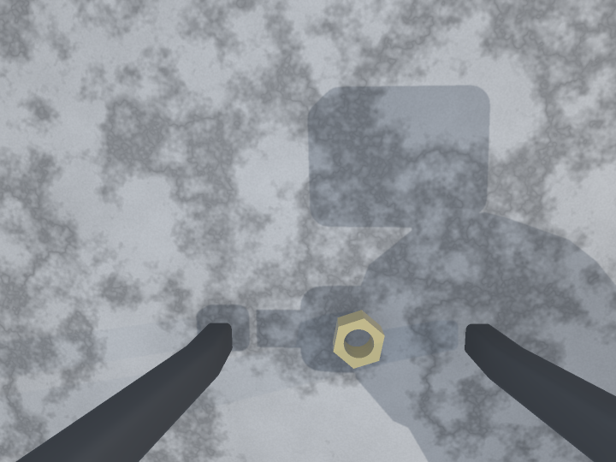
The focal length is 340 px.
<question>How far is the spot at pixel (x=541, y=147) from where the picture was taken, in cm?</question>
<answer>The camera is 11.3 centimeters from the spot at pixel (x=541, y=147).</answer>
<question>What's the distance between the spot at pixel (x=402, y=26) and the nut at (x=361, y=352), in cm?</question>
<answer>Best guess: 11.1 centimeters.</answer>
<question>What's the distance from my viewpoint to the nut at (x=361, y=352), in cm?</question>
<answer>I'd estimate 12.0 centimeters.</answer>
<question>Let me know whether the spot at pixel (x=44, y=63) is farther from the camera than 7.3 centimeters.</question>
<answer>Yes.</answer>
